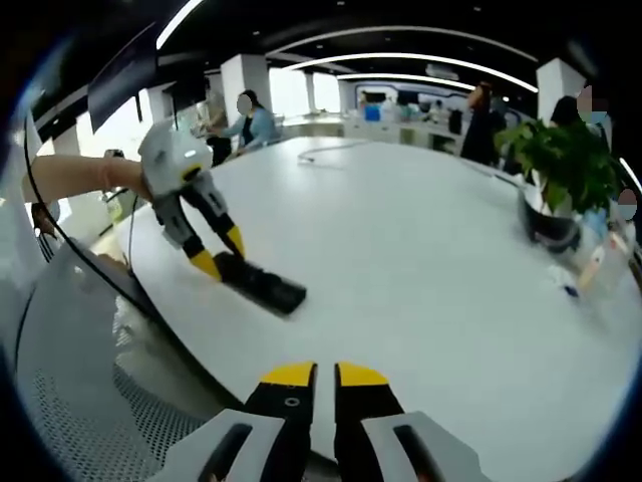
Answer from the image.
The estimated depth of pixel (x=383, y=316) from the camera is two hundred two millimetres.
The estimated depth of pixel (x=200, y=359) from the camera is one hundred sixty-nine millimetres.
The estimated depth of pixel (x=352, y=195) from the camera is four hundred twenty-six millimetres.
